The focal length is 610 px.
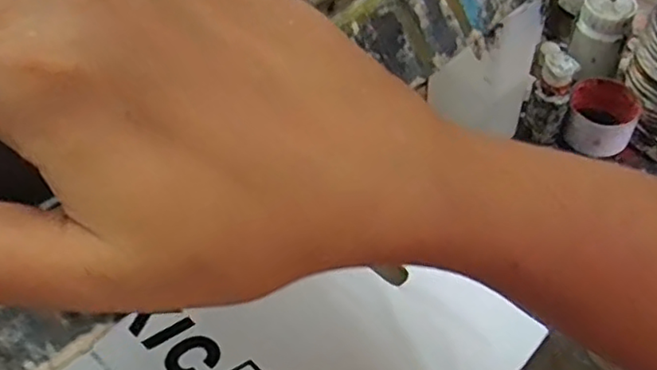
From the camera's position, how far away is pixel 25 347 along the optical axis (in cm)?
16.9

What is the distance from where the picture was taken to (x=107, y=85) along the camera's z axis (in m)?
0.148

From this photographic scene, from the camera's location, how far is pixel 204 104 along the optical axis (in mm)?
155

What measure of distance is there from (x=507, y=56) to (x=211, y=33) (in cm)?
44.5

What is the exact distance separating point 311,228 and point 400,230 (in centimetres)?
2.6

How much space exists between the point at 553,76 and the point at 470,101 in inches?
3.52

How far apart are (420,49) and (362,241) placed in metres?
0.094

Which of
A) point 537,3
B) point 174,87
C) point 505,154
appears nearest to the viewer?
point 174,87

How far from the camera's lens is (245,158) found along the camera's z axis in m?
0.155

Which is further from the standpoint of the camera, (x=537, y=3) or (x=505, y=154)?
(x=537, y=3)

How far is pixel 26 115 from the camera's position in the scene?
0.490 ft

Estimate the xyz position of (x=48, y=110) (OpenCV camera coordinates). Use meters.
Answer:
(-0.061, -0.016, 0.148)

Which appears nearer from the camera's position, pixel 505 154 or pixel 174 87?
pixel 174 87

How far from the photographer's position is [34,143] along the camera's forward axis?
0.497 ft

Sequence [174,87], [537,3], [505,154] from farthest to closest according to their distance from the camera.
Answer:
[537,3]
[505,154]
[174,87]

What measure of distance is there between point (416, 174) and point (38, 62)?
0.094 meters

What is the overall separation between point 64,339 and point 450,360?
0.410 metres

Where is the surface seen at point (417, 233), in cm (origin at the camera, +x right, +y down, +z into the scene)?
(2.6, 1.4, 17.0)

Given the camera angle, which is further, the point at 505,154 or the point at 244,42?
the point at 505,154

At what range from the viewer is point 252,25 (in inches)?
6.73

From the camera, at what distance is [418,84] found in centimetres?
22.7

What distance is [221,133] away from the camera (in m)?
0.155

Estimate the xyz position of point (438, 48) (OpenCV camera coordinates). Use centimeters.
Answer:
(4.3, -5.2, 23.0)
